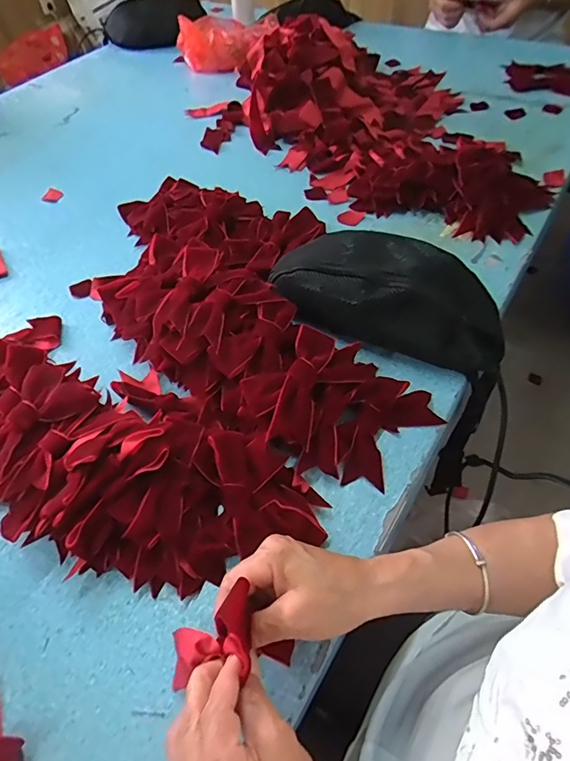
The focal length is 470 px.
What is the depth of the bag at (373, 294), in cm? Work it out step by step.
Opposite edges: (271, 270), (504, 341)
Actual size ≈ 28.9 cm
Size in the image = √((504 − 271)² + (341 − 270)²) = 244 px
Depth = focal length × actual size ÷ size in the image = 470 × 28.9 ÷ 244 = 55.7 cm
